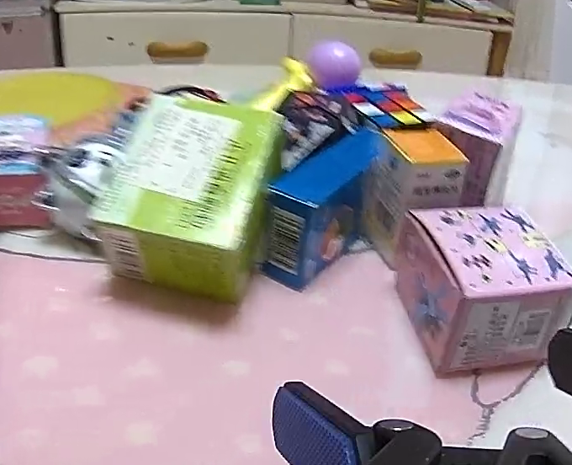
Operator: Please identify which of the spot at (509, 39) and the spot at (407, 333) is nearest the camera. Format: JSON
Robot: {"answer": "spot at (407, 333)"}
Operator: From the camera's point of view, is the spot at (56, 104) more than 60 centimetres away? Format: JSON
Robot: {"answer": false}
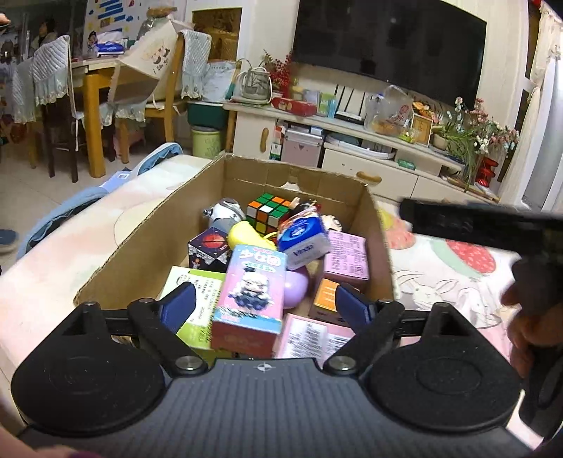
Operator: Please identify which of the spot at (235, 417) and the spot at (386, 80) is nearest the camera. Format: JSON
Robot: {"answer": "spot at (235, 417)"}
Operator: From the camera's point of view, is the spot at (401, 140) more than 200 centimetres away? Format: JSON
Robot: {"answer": false}
